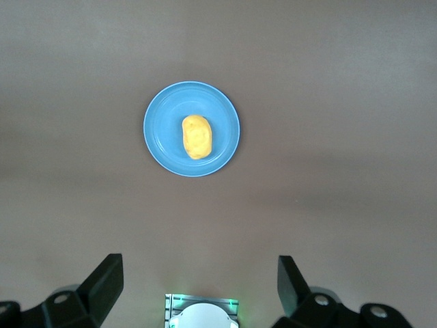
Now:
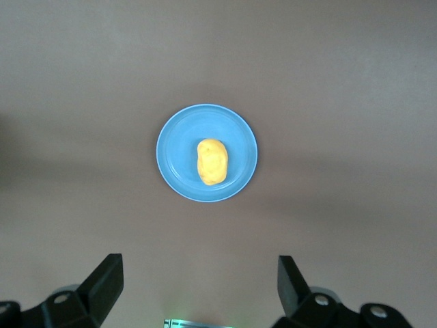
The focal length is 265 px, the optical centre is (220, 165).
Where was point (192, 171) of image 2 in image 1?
[179, 147]
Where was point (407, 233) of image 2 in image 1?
[393, 197]
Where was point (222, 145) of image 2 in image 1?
[206, 120]
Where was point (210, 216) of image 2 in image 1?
[200, 192]
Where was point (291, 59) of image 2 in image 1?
[267, 32]
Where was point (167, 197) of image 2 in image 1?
[158, 175]
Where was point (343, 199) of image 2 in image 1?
[327, 167]
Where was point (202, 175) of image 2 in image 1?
[188, 150]
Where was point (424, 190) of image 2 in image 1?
[405, 154]
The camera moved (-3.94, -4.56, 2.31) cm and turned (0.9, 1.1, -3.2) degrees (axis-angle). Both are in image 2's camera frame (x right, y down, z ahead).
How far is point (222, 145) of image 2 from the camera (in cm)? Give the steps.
Same point in image 1: (206, 120)
Lens distortion: small
With the camera's turn undone = (206, 120) rotated by (-0.9, -1.1, 3.2) degrees = (203, 123)
Disparity in y = 123 - 145 = -22 px
Pixels from centre = 123 - 165 = -42 px
Depth = (focal length · move down - pixels from centre · move ahead) / disparity = (265 · (-4.56) - (-42) · 2.31) / (-22) = (-1208.4 - (-97.02)) / (-22) = -1111.38 / (-22) = 50.5 cm
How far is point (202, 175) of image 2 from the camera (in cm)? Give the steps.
Same point in image 1: (188, 150)
Lens distortion: small
With the camera's turn undone = (188, 150) rotated by (-0.9, -1.1, 3.2) degrees = (184, 152)
Disparity in y = 152 - 175 = -23 px
Pixels from centre = 152 - 165 = -13 px
Depth = (focal length · move down - pixels from centre · move ahead) / disparity = (265 · (-4.56) - (-13) · 2.31) / (-23) = (-1208.4 - (-30.03)) / (-23) = -1178.37 / (-23) = 51.2 cm
